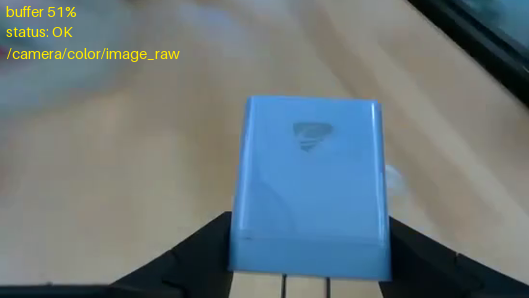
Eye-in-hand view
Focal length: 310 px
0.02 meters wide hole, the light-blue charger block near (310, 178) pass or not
no
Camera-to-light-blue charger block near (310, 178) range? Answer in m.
0.088
